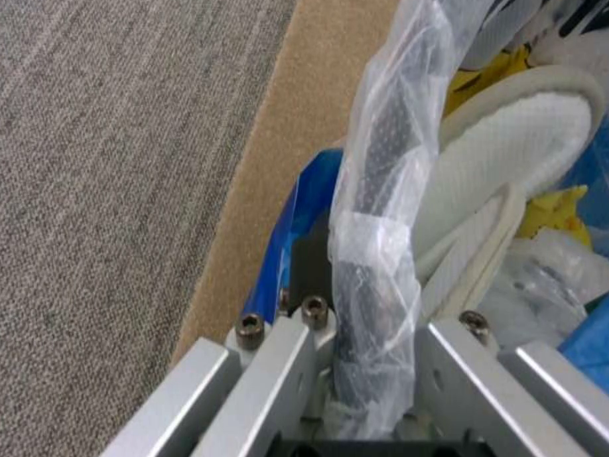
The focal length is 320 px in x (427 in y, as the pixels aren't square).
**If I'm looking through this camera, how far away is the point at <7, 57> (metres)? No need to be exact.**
0.38 m

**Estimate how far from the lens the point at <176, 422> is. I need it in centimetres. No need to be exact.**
7 cm

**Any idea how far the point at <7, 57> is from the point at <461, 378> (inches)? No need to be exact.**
21 in

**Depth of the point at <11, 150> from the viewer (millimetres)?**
355 mm

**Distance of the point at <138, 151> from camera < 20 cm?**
no

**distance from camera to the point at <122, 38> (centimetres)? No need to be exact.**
42 cm

